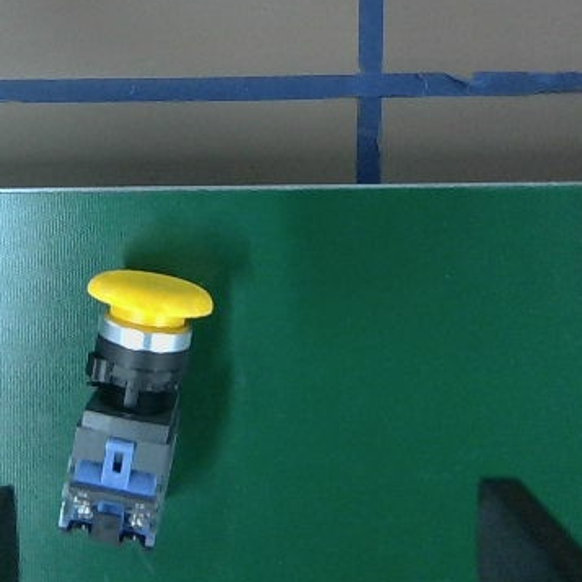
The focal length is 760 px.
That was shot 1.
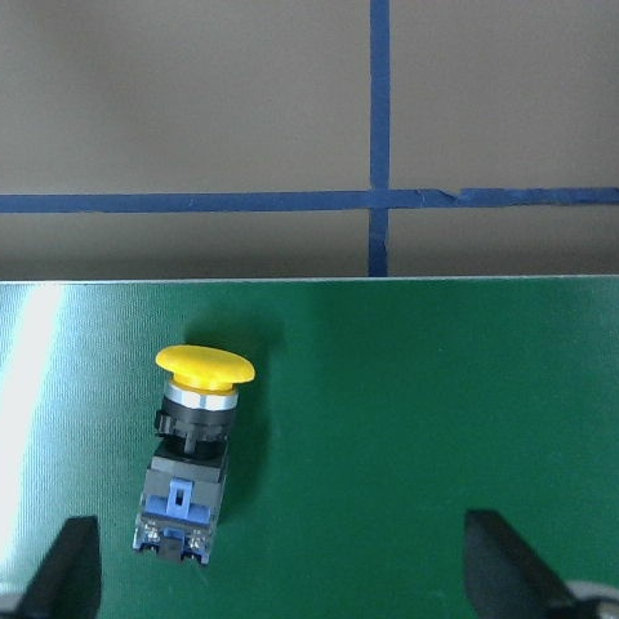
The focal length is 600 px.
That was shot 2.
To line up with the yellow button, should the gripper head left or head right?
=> left
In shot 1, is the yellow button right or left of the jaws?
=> left
